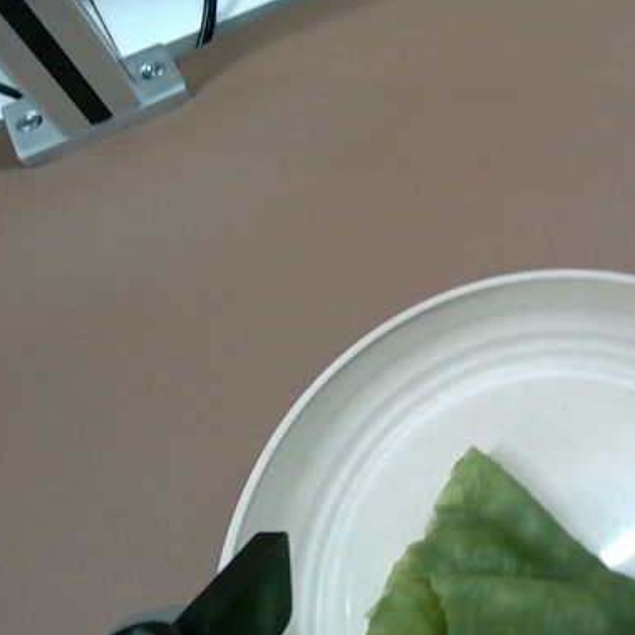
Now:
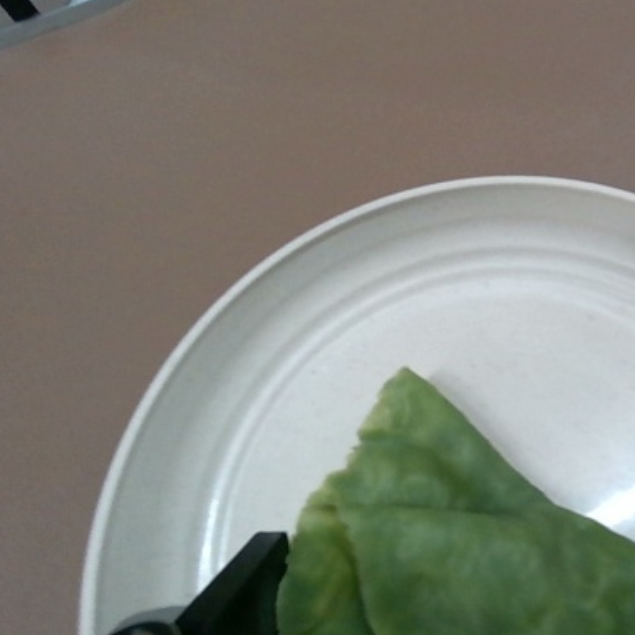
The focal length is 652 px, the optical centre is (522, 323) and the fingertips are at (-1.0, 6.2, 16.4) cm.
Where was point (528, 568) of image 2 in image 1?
[596, 629]
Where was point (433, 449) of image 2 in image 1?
[502, 522]
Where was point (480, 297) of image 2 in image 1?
[532, 378]
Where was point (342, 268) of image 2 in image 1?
[409, 357]
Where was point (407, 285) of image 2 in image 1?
[466, 368]
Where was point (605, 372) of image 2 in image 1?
out of view
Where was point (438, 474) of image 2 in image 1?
[506, 544]
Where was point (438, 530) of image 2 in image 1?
[516, 596]
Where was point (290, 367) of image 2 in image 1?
[366, 446]
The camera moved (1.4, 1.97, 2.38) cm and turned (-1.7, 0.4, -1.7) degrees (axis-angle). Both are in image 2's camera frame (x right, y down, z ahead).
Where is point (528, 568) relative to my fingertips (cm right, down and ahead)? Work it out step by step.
Same point in image 1: (596, 629)
Lens distortion: small
Corrected for the turn = (596, 629) rotated by (1.7, -0.4, 1.7) degrees = (582, 607)
Disparity in x = 582 − 528 = 54 px
Pixels from centre = 582 − 522 = 60 px
Depth = (focal length × move right − pixels from centre × move ahead) ÷ disparity = (652 × 1.4 − 60 × 2.38) ÷ 54 = (912.8 − 142.8) ÷ 54 = 770 ÷ 54 = 14.3 cm
Right of the camera = (x − centre x) × depth ÷ focal length = (528 − 522) × 14.3 ÷ 652 = 0.1 cm
Down from the camera = (y − centre y) × depth ÷ focal length = (568 − 323) × 14.3 ÷ 652 = 5.4 cm
Offset = (right, down, depth) − fingertips = (0.1, 5.4, 14.3) − (-1.0, 6.2, 16.4) = (1.1, -0.8, -2.1) cm
Between the fingers? yes
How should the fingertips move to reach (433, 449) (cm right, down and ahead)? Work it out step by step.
Same point in image 1: (502, 522)
Lens distortion: small
Corrected for the turn = (502, 522) rotated by (1.7, -0.4, 1.7) degrees = (492, 500)
Disparity in x = 492 − 433 = 59 px
Pixels from centre = 492 − 522 = -30 px
Depth = (focal length × move right − pixels from centre × move ahead) ÷ disparity = (652 × 1.4 − (-30) × 2.38) ÷ 59 = (912.8 − (-71.4)) ÷ 59 = 984.2 ÷ 59 = 16.7 cm
Right of the camera = (x − centre x) × depth ÷ focal length = (433 − 522) × 16.7 ÷ 652 = -2.3 cm
Down from the camera = (y − centre y) × depth ÷ focal length = (449 − 323) × 16.7 ÷ 652 = 3.2 cm
Offset = (right, down, depth) − fingertips = (-2.3, 3.2, 16.7) − (-1.0, 6.2, 16.4) = (-1.3, -3.0, 0.3) cm
Between the fingers? no
